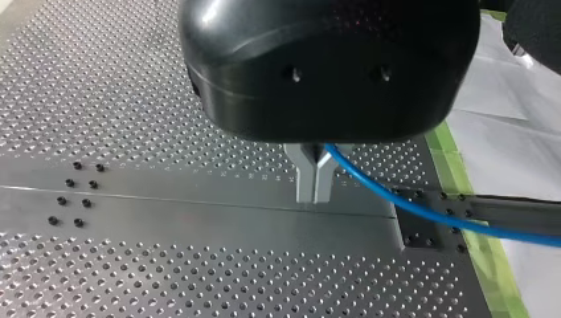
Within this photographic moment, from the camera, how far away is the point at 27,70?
0.668 metres

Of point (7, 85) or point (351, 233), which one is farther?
point (7, 85)

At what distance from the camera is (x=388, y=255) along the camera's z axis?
20.83 inches

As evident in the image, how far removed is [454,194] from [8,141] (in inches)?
25.74

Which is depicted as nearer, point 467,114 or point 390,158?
point 390,158

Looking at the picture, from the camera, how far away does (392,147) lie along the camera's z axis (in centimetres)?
66.7

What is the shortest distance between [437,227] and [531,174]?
23.6 cm

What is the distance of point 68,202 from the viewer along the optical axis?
0.516 metres

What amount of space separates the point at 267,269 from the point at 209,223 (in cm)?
9.9

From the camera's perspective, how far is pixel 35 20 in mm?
761

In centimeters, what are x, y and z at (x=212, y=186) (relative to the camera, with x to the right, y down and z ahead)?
(-10.2, 2.0, 56.4)

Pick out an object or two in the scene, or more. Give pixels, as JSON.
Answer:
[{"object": "cable", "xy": [424, 212]}]

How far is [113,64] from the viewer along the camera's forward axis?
71.0 centimetres

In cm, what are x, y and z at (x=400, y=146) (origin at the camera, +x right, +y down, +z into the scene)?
(19.2, -4.2, 67.1)

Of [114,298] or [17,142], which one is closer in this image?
[114,298]

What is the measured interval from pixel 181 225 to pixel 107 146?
17.8 cm

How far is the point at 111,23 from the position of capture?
79.1cm

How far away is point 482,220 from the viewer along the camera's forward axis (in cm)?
59.5
